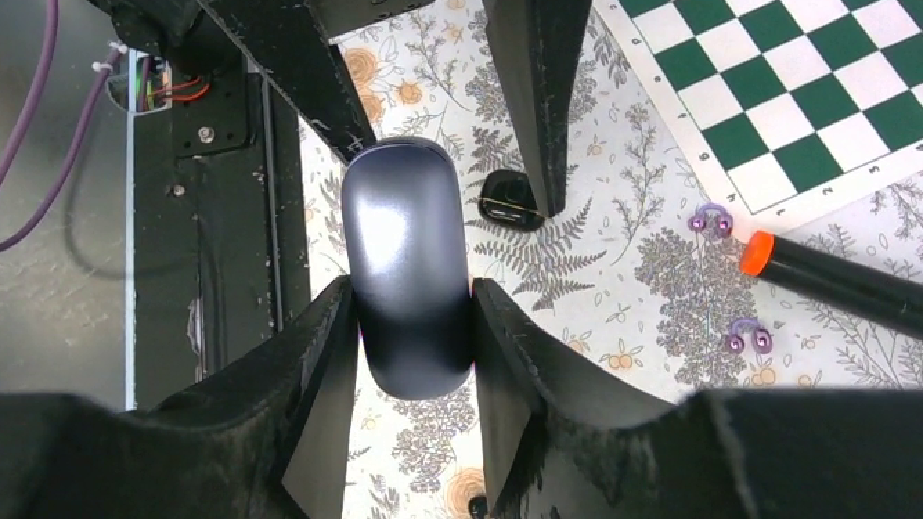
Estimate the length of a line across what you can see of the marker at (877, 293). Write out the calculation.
Physical size ~ 3.2 cm
Edge pixels: (868, 319), (885, 273)
Size in pixels = sqrt((885 - 868)**2 + (319 - 273)**2) = 49 px
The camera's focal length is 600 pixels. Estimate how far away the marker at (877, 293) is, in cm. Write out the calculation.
Depth = focal length * physical size / size in pixels = 600 * 3.2 / 49 = 39.2 cm
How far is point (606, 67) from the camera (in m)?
0.490
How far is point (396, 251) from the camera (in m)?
0.129
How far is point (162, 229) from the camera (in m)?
0.513
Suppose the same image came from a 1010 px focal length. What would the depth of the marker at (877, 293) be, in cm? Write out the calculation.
Depth = focal length * physical size / size in pixels = 1010 * 3.2 / 49 = 66.0 cm
